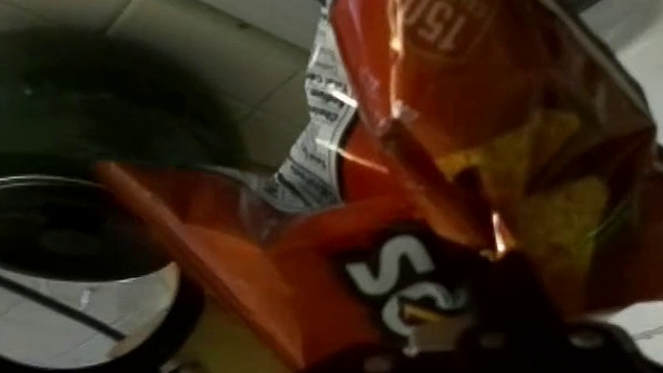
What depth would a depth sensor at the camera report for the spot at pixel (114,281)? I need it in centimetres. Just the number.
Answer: 52.2
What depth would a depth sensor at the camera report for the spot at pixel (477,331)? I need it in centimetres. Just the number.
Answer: 13.0
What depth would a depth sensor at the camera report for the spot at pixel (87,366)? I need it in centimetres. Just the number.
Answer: 54.1
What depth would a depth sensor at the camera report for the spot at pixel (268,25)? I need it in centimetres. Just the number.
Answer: 49.3
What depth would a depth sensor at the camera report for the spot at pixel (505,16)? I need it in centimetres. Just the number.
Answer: 15.5
